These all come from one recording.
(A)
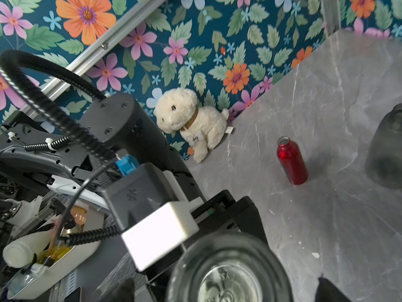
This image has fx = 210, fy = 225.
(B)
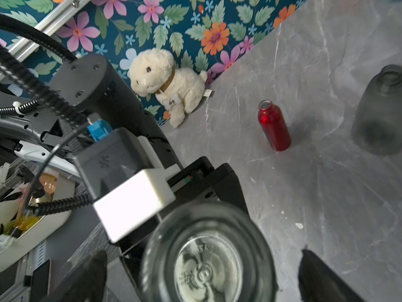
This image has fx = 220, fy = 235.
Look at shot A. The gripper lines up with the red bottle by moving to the right.
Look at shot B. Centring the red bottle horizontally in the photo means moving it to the left.
